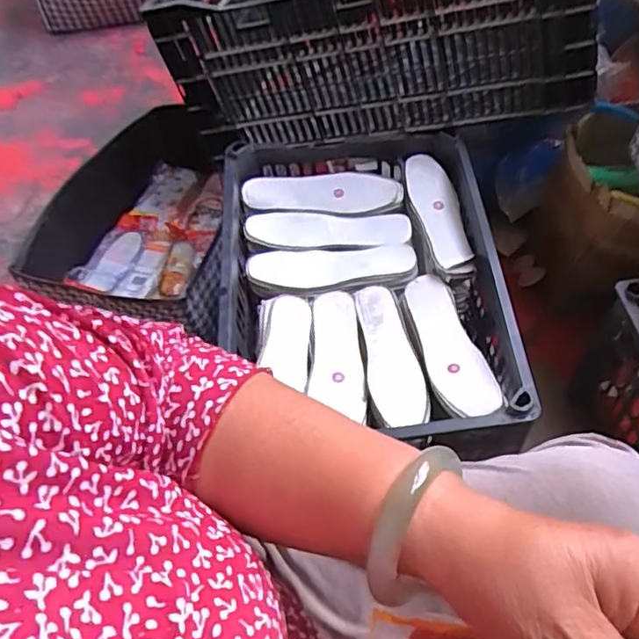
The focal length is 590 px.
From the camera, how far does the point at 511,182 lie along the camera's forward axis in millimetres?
1024

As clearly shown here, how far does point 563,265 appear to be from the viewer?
961mm

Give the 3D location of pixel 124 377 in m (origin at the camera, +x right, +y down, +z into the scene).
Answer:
(-0.092, 0.029, 0.296)

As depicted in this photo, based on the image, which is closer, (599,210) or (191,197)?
(599,210)

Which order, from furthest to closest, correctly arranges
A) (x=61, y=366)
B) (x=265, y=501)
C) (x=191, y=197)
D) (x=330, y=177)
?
(x=191, y=197) > (x=330, y=177) > (x=265, y=501) > (x=61, y=366)

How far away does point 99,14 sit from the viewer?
1798 mm

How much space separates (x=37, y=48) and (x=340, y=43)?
134.9 centimetres

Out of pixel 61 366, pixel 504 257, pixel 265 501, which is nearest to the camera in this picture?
pixel 61 366

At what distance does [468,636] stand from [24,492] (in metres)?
0.202

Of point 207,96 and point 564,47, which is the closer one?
point 564,47

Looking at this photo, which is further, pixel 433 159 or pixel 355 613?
pixel 433 159

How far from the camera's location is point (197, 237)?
1.123 m

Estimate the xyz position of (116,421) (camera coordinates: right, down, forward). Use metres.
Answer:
(-0.092, 0.047, 0.281)

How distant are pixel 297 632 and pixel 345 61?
2.534 feet

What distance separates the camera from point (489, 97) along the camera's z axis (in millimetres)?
849

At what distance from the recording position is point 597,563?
0.203 metres

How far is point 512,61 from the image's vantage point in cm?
80.4

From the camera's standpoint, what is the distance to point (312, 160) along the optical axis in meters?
0.927

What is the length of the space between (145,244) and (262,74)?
36.8cm

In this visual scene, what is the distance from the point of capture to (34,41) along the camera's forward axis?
184.8cm

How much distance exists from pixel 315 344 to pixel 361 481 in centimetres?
52.2

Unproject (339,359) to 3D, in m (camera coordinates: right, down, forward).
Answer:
(0.028, 0.052, 0.768)

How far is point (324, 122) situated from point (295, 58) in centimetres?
9.6
